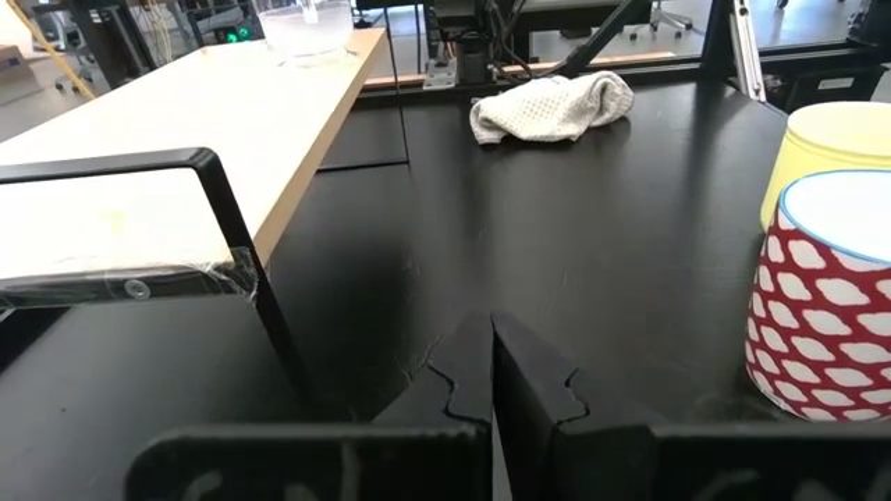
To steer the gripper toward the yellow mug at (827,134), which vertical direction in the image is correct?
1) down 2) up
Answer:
2) up
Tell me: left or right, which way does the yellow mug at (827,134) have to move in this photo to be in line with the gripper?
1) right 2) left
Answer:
2) left
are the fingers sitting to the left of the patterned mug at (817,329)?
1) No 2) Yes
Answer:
2) Yes
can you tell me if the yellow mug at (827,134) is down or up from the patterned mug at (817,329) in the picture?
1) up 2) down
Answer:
1) up
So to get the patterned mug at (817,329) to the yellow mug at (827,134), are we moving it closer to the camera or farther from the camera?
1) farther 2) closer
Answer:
1) farther
